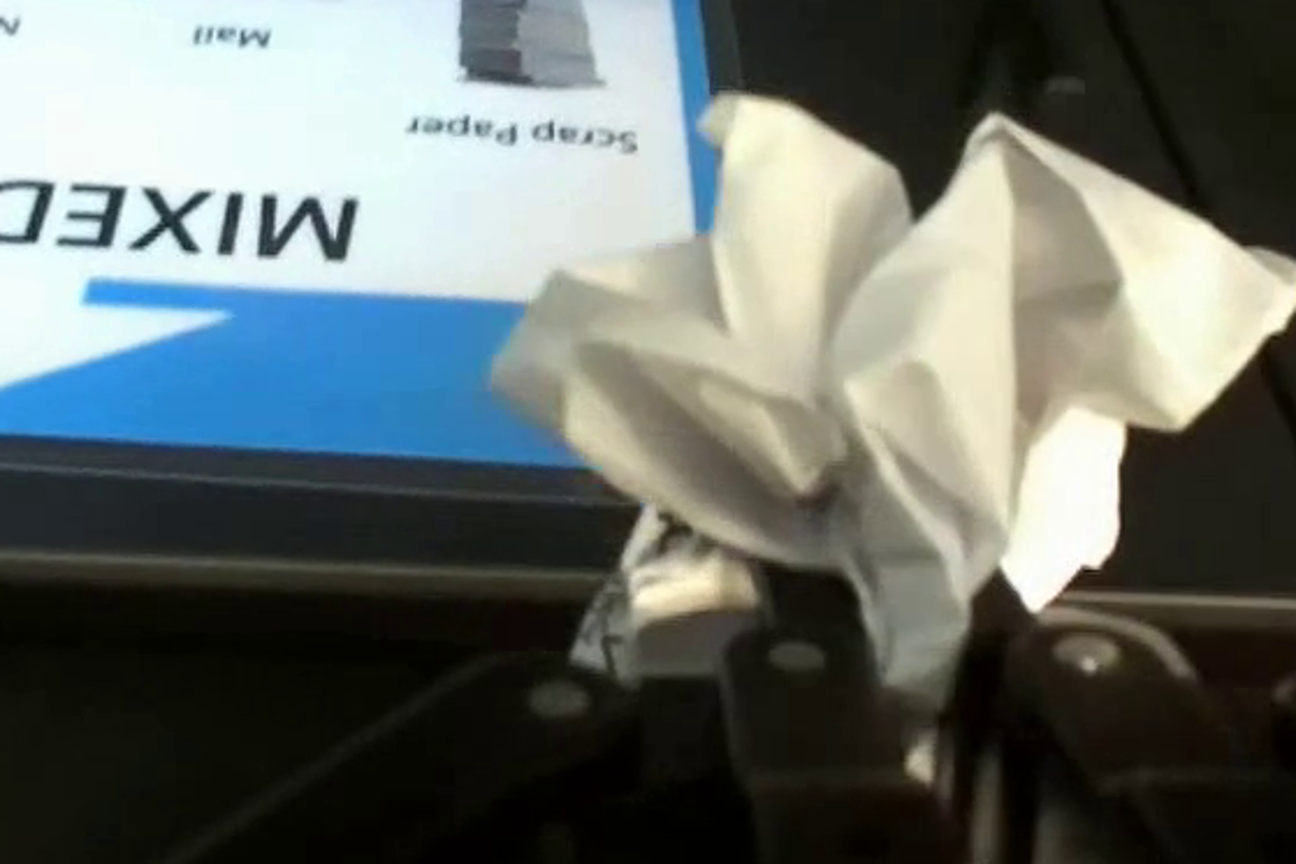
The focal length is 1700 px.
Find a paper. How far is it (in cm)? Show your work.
Location: (842, 378)
Edge pixels: (728, 546), (1042, 139)
Size in the image = √((1042 − 728)² + (546 − 139)²) = 514 px
Real size ≈ 4.6 cm
Distance from the camera = focal length × real size ÷ size in the image = 1700 × 4.6 ÷ 514 = 15.2 cm
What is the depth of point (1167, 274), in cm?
14.5
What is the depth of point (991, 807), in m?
0.142
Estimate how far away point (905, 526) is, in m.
0.138
